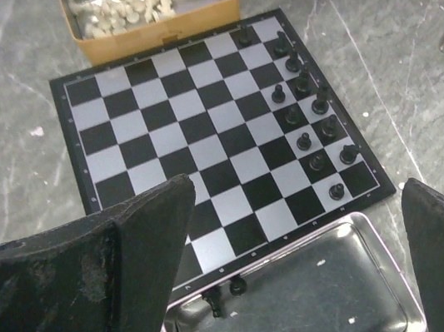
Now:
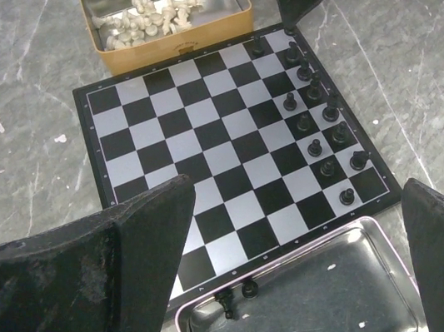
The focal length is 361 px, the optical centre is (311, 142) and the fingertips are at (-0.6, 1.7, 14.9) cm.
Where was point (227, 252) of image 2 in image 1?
[214, 249]
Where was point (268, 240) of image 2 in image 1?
[256, 237]
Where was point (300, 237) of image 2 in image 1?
[289, 233]
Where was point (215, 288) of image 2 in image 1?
[202, 286]
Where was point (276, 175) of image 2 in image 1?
[264, 170]
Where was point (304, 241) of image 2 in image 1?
[293, 237]
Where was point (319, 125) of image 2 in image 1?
[308, 118]
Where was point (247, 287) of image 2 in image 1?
[235, 285]
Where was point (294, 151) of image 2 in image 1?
[282, 145]
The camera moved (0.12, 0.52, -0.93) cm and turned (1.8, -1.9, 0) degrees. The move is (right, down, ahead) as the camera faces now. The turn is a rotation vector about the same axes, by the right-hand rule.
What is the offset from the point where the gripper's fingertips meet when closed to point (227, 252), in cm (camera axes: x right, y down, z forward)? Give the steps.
Match in image 1: (214, 249)
Lens distortion: small
Corrected for the turn = (214, 249) rotated by (-1.8, 1.9, 0) degrees = (226, 261)
Shift in y = 261 - 252 = 9 px, too small to triangulate
Depth ≈ 34.2 cm
Right of the camera = (x - centre x) * depth / focal length = (227 - 311) * 34.2 / 361 = -8.0 cm
Down from the camera = (y - centre y) * depth / focal length = (252 - 142) * 34.2 / 361 = 10.4 cm
From the fingertips = (right, down, depth) - fingertips = (-8.0, 10.4, 34.2) - (-0.6, 1.7, 14.9) = (-7.4, 8.7, 19.3) cm
If I closed now, would that point be between the fingertips? no
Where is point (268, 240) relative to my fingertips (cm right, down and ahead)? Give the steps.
Match in image 1: (256, 237)
Lens distortion: small
Corrected for the turn = (256, 237) rotated by (-1.8, 1.9, 0) degrees = (268, 249)
Shift in y = 249 - 240 = 9 px, too small to triangulate
Depth ≈ 35.0 cm
Right of the camera = (x - centre x) * depth / focal length = (268 - 311) * 35.0 / 361 = -4.2 cm
Down from the camera = (y - centre y) * depth / focal length = (240 - 142) * 35.0 / 361 = 9.5 cm
From the fingertips = (right, down, depth) - fingertips = (-4.2, 9.5, 35.0) - (-0.6, 1.7, 14.9) = (-3.6, 7.8, 20.1) cm
If I closed now, would that point be between the fingertips? no
